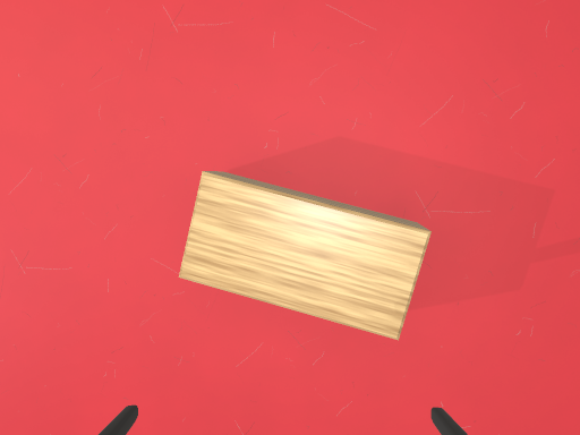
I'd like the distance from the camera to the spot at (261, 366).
Approximately 8.8 inches.
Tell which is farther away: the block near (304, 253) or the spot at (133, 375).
The spot at (133, 375).
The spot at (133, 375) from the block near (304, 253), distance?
Approximately 5.1 inches.
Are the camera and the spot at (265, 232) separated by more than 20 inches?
No.
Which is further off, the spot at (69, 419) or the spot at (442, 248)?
The spot at (69, 419).
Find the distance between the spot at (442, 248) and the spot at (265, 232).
Approximately 3.5 inches.
